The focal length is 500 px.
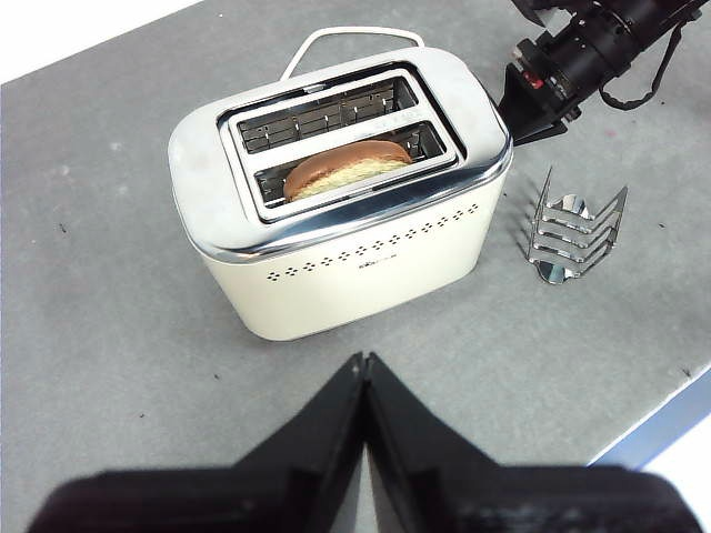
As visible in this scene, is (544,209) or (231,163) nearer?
(231,163)

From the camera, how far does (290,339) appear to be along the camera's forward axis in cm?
47.3

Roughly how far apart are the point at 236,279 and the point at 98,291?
25.4cm

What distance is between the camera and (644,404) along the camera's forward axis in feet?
1.483

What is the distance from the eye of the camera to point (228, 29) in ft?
2.329

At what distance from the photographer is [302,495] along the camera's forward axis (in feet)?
0.208

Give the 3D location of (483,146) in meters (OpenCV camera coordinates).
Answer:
(0.087, -0.088, 0.366)

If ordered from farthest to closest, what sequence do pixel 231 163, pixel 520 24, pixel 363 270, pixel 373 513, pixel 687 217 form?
pixel 520 24 > pixel 687 217 > pixel 373 513 > pixel 363 270 > pixel 231 163

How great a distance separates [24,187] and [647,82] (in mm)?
774

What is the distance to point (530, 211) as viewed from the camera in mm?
556

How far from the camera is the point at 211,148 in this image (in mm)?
371

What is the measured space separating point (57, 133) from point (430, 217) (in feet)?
1.746

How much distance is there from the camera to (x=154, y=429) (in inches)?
18.24

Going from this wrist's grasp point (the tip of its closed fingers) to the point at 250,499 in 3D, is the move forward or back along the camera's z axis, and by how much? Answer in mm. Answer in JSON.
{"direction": "back", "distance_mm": 79}

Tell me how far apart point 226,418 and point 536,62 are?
0.448 metres

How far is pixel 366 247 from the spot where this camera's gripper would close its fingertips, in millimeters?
236

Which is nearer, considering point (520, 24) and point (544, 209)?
point (544, 209)

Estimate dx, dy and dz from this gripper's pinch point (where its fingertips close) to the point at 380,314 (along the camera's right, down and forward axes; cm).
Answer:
(1.7, 2.1, 37.1)

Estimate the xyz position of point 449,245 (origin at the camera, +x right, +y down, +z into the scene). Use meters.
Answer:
(0.071, -0.018, 0.418)

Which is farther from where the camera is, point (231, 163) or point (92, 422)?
point (92, 422)

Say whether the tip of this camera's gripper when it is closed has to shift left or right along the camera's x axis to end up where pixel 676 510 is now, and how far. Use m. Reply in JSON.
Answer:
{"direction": "right", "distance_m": 0.032}

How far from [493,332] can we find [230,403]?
258 millimetres

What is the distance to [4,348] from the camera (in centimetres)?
50.6

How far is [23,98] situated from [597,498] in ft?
2.695

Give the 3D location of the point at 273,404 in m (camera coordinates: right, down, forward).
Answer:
(-0.083, 0.127, 0.467)

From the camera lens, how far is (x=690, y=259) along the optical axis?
1.705 feet

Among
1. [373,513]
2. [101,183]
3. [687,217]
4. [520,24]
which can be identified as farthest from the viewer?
[520,24]
